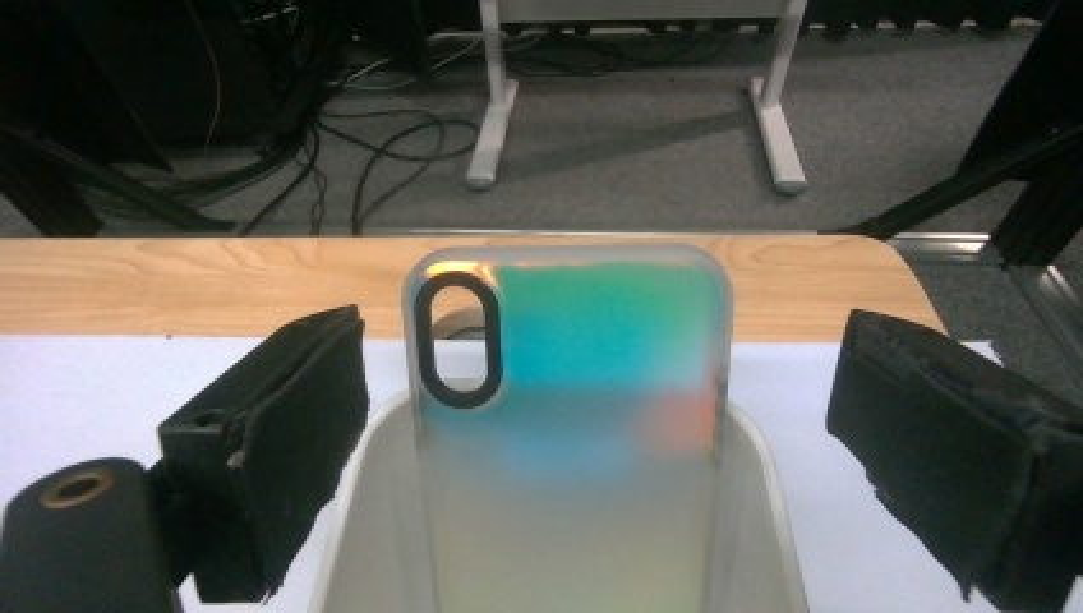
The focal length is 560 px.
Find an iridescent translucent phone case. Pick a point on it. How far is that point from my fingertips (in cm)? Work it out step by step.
Where the fingertips would meet: pixel (584, 337), depth ≈ 11.2 cm
Iridescent translucent phone case: pixel (570, 450), depth ≈ 13.6 cm
Ahead = object depth - fingertip depth = 13.6 - 11.2 = 2.4 cm
Right of the fingertips ≈ -0.1 cm
Down from the fingertips ≈ 2.9 cm
Total distance = √(ahead² + right² + down²) = √(2.4² + (-0.1)² + 2.9²) = 3.8 cm
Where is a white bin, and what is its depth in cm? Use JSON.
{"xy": [374, 581], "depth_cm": 13.1}
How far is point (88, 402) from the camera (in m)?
0.260
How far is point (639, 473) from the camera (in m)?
0.138
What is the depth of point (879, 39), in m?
1.785
